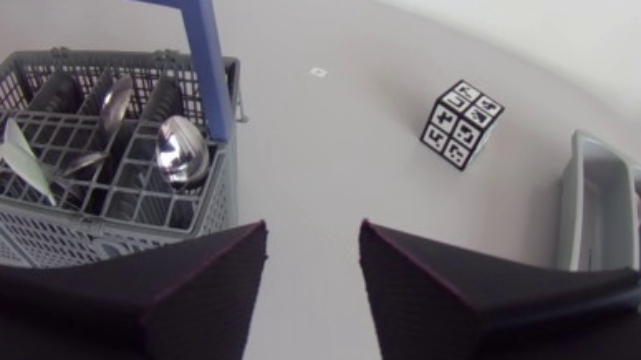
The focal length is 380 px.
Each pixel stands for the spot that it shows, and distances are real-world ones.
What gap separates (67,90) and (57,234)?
5.73 inches

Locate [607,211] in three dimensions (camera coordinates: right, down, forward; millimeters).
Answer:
(336, 49, 350)

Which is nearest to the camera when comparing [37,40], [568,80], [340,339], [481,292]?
[481,292]

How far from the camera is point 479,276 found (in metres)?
0.058

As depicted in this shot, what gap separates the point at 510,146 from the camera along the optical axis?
42.1 centimetres

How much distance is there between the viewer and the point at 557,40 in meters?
0.538

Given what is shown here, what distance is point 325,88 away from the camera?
1.449 ft

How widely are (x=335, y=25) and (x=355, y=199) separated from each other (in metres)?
0.326

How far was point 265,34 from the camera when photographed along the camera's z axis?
0.503 m

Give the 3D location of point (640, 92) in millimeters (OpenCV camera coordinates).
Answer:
(612, -142, 512)

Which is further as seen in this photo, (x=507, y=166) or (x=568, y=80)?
(x=568, y=80)

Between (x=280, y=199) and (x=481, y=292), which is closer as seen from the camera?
(x=481, y=292)

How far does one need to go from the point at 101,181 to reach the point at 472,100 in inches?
13.61

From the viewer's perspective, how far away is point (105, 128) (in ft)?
0.625

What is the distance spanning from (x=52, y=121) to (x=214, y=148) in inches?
4.49

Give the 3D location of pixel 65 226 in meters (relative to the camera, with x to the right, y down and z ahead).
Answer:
(-0.116, 0.025, 0.144)

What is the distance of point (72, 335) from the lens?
0.034m

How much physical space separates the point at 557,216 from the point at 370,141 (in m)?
0.230

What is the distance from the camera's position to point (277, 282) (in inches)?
11.22

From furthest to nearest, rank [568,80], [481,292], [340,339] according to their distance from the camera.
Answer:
[568,80] > [340,339] > [481,292]

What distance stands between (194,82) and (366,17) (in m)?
0.426

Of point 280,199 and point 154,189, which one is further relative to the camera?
point 280,199

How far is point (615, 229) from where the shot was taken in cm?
31.8
